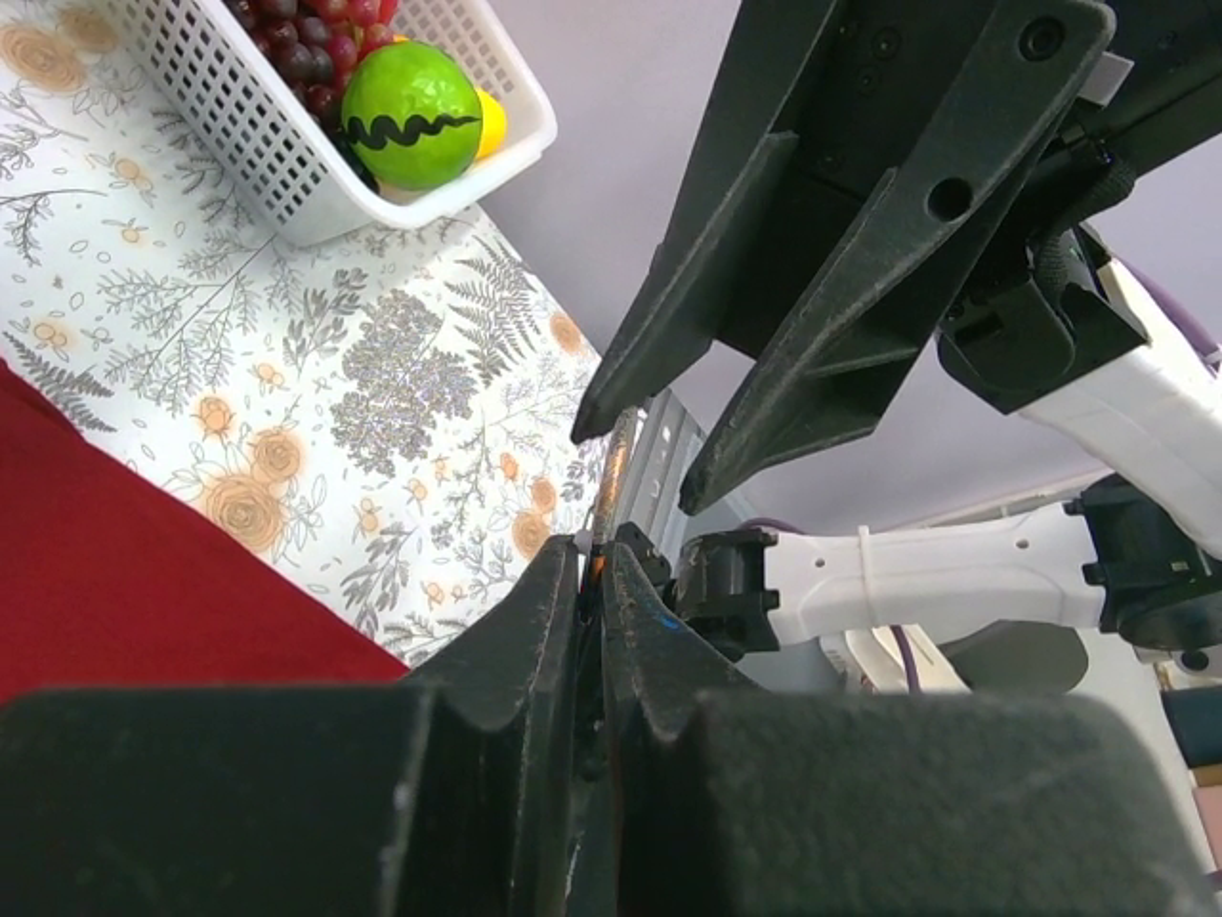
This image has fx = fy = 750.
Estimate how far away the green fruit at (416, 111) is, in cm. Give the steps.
True span ≈ 7.8 cm
Endpoints: (364, 164), (459, 69)
Span in the image = √((459 - 364)² + (164 - 69)²) = 134 px
Distance = focal length · true span / span in the image = 750 · 7.8 / 134 = 43.7 cm
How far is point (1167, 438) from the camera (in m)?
0.326
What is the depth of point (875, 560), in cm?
48.3
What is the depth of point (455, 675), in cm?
8.1
